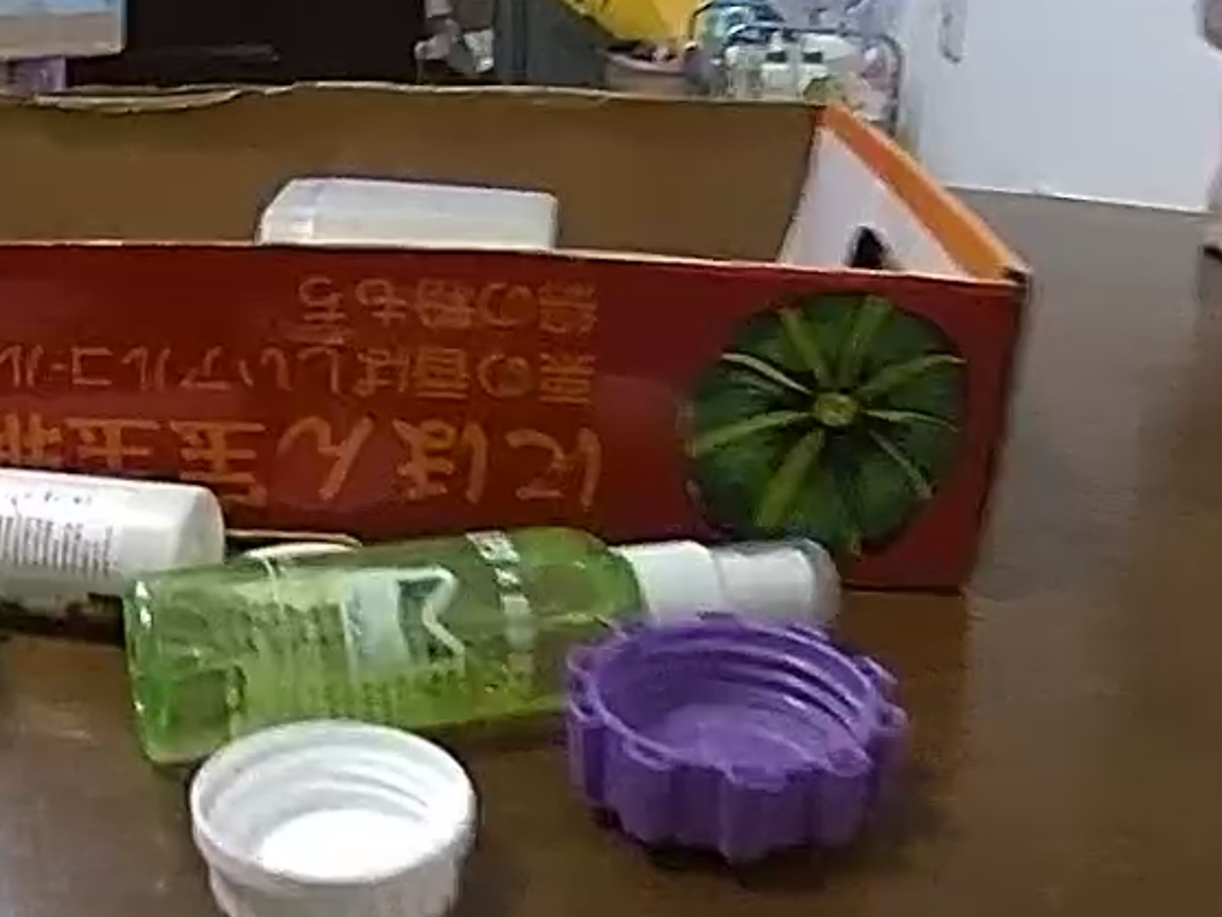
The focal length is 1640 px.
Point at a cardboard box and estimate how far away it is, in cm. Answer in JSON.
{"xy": [766, 327], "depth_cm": 31.6}
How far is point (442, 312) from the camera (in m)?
0.32
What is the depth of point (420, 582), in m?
0.27
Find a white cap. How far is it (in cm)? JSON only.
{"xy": [327, 832], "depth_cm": 24.1}
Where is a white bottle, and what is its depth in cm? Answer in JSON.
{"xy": [47, 545], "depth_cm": 30.4}
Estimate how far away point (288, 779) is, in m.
0.25
